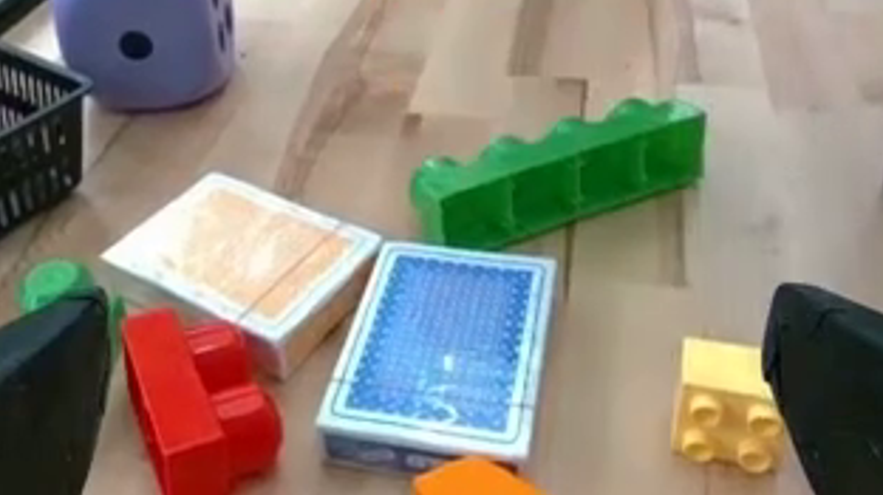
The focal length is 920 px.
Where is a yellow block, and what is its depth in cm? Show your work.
Pixel: (728, 420)
Endpoints: (722, 460), (739, 345)
Size in pixels = √((739 - 722)² + (460 - 345)²) = 116 px
Actual size ≈ 3.5 cm
Distance from the camera = focal length · actual size / size in pixels = 920 · 3.5 / 116 = 27.8 cm
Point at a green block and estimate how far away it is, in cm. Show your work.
Pixel: (496, 199)
Endpoints: (420, 218), (703, 127)
Size in pixels = √((703 - 420)² + (218 - 127)²) = 297 px
Actual size ≈ 12.7 cm
Distance from the camera = focal length · actual size / size in pixels = 920 · 12.7 / 297 = 39.3 cm
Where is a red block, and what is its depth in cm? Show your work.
Pixel: (213, 428)
Endpoints: (139, 425), (257, 386)
Size in pixels = √((257 - 139)² + (425 - 386)²) = 124 px
Actual size ≈ 3.8 cm
Distance from the camera = focal length · actual size / size in pixels = 920 · 3.8 / 124 = 28.2 cm
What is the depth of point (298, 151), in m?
0.443
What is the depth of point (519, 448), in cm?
26.8
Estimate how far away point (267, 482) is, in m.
0.288
